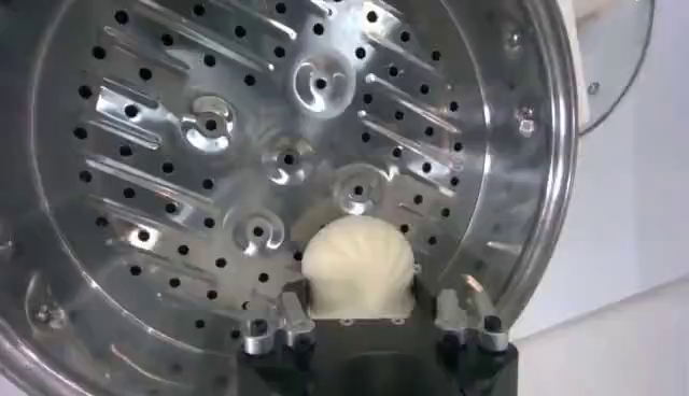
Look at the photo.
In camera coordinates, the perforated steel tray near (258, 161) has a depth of 22.1 centimetres.
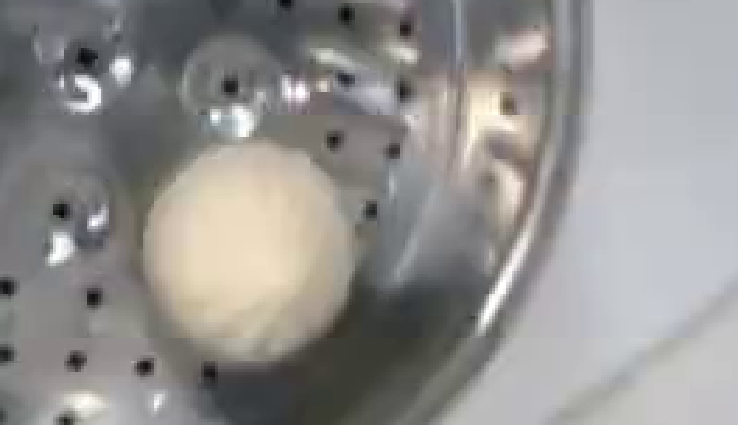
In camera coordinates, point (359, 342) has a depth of 31.4 centimetres.
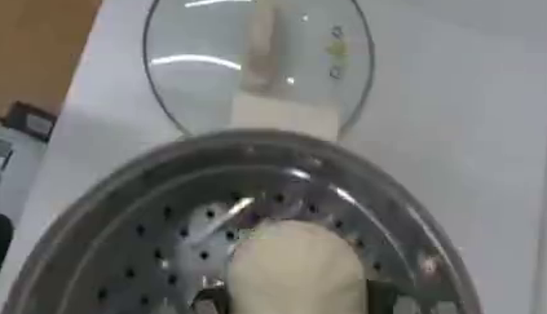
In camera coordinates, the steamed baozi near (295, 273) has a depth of 18.4 centimetres.
